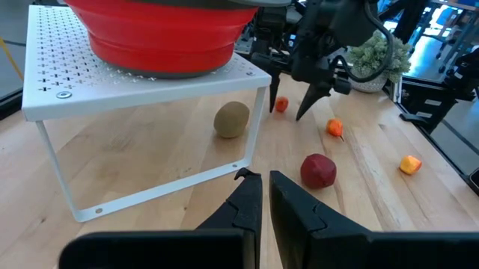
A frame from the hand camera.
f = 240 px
Is this statement true or false: the olive-brown oval toy fruit at pixel [232, 116] is not to the left of the dark red ball-shaped toy fruit at pixel [318, 167]?
False.

Suppose the camera faces due south. Is the dark red ball-shaped toy fruit at pixel [318, 167] on the west or east side of the olive-brown oval toy fruit at pixel [232, 116]?
West.

If the image is read out row by row starting from the top, is the dark red ball-shaped toy fruit at pixel [318, 167] reached after the olive-brown oval toy fruit at pixel [232, 116]?
Yes.

